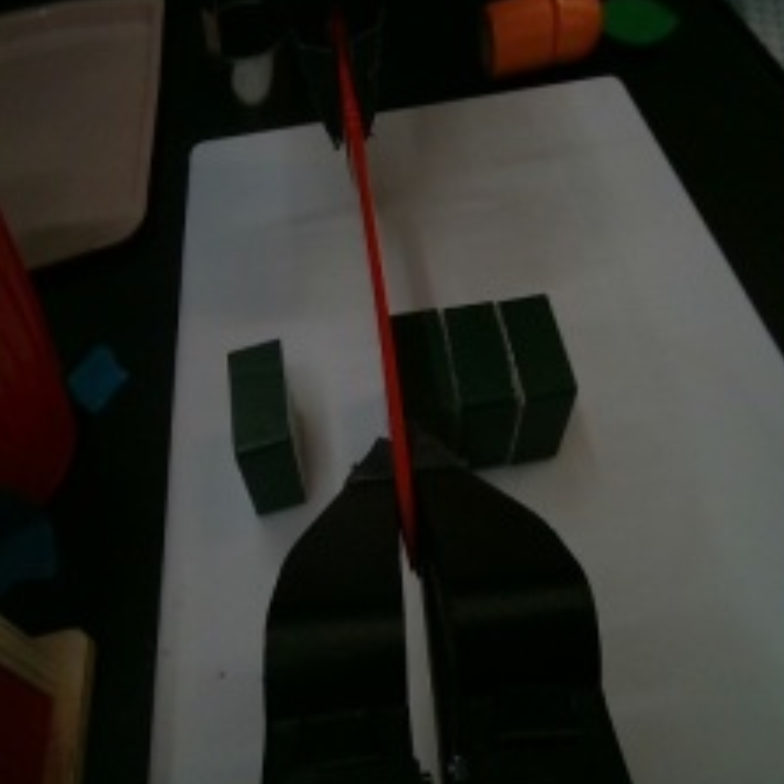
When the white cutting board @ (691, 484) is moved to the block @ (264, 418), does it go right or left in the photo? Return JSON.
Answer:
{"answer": "left"}
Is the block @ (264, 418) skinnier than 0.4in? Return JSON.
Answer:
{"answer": false}
